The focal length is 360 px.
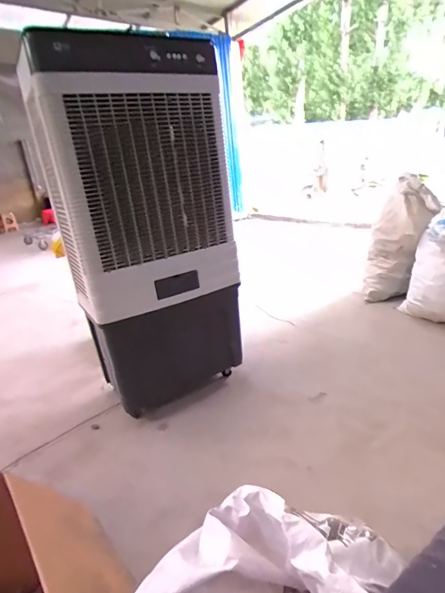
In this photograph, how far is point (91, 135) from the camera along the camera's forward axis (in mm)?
1042

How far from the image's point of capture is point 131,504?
1.090 m

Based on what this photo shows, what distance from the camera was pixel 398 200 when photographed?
1885 mm

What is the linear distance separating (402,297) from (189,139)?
1.468 meters

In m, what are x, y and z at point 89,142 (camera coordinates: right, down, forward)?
(-0.391, -0.452, 1.049)

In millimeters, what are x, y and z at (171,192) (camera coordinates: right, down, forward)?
(-168, -345, 1177)

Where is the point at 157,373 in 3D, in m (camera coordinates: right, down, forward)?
(-0.228, 0.269, 1.239)

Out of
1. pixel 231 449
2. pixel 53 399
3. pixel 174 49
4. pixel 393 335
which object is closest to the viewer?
pixel 174 49

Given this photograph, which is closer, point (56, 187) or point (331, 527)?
point (331, 527)

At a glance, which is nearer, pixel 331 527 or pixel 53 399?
pixel 331 527

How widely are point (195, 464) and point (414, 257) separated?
1514mm

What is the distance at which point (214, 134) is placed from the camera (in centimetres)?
122.8

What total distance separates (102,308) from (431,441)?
4.093 feet

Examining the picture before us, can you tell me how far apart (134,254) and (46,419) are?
2.707 feet

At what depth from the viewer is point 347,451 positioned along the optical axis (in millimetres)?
1049

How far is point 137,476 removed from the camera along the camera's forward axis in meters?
1.123

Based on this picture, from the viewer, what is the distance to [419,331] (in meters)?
1.734

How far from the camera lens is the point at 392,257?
1.987 m

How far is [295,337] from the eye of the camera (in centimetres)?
187.2

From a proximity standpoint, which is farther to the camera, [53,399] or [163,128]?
[53,399]

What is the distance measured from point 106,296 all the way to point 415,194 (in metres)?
1.592

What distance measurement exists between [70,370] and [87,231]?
86.7cm

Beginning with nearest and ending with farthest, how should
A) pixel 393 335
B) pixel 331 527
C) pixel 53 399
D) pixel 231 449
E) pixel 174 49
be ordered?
pixel 331 527, pixel 174 49, pixel 231 449, pixel 53 399, pixel 393 335
